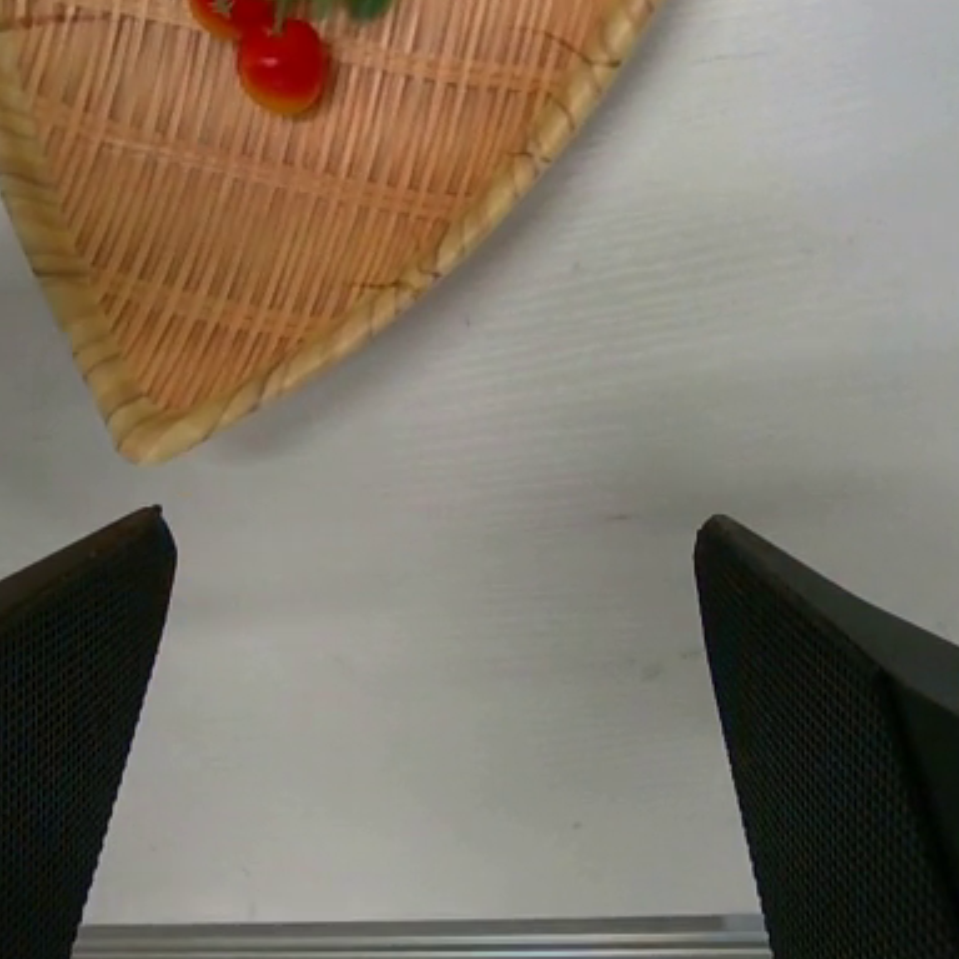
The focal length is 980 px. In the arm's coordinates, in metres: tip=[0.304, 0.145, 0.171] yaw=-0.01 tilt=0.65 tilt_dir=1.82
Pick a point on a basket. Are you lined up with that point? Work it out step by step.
Basket: at (218, 248)
Going straight down, the gripper lands at: (553, 348)
Error right in the picture ≈ -0.094 m
Error up in the picture ≈ 0.031 m
Picture right, in the arm's axes = (cos(yaw), sin(yaw)) = (cos(-0.01), sin(-0.01)) = (1.000, -0.010)
Picture up, in the arm's axes = (-sin(yaw), cos(yaw)) = (0.010, 1.000)
Move = error right × picture right + error up × picture up = -0.094 × (1.000, -0.010) + 0.031 × (0.010, 1.000) = (-0.094, 0.032) m
New position = tip + move = (0.304, 0.145) + (-0.094, 0.032) = (0.210, 0.177) m
Distance to move = √((-0.094)² + 0.032²) = 0.099 m
Lined up (within 0.02 m)? 0.099 ≥ 0.02, so no
